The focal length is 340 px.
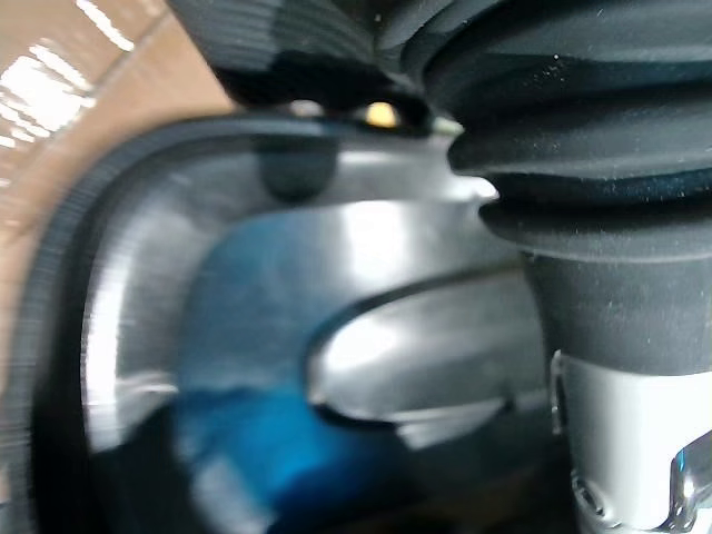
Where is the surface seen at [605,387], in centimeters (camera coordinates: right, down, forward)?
(5.0, 2.3, 7.0)

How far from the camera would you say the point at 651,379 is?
0.203 ft

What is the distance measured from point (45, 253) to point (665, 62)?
163 mm

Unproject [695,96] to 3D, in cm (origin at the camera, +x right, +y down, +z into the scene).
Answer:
(4.6, -2.6, 4.6)

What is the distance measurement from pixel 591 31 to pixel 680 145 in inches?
0.79

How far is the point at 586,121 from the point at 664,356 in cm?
4.2

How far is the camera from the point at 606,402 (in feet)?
0.24

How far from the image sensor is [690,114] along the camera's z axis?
0.04 metres

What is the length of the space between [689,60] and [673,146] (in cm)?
1.2

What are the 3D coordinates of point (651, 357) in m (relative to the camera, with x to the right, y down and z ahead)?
(0.051, 0.014, 0.060)

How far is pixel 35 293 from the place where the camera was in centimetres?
11.0

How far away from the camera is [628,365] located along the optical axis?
0.06 meters

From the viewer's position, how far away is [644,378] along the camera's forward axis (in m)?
0.06

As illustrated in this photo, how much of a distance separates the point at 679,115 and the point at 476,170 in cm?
3.6

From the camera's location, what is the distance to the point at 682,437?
0.06 metres

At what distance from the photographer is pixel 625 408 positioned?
68 millimetres

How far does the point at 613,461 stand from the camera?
0.08 metres
